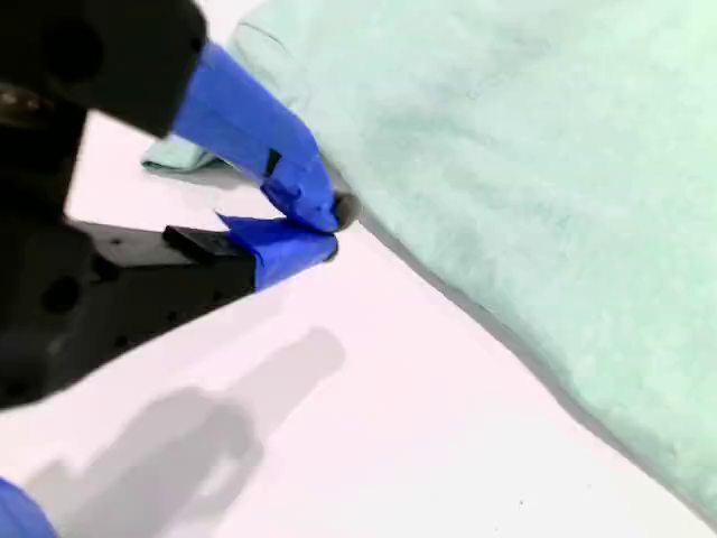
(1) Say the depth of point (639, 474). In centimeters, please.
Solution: approx. 11.5 cm
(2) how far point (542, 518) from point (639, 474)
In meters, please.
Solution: approx. 0.025 m
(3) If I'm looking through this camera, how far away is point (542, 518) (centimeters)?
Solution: approx. 11.3 cm
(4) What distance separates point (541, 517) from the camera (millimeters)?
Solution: approx. 113 mm
